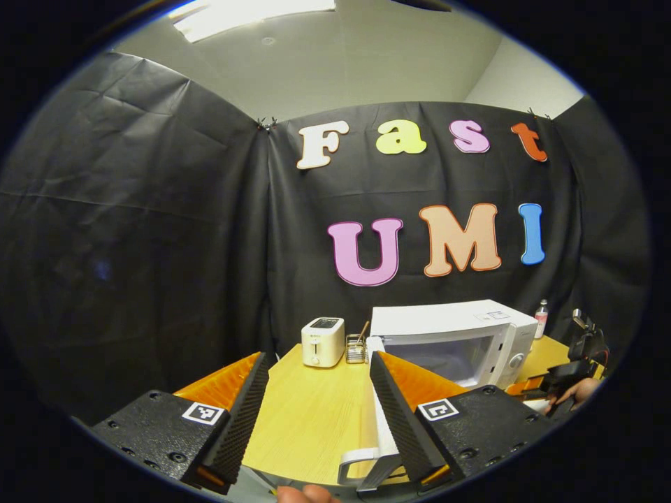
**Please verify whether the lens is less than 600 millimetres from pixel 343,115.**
no

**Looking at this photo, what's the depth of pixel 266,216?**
1091 millimetres

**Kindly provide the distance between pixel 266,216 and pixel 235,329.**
640 millimetres

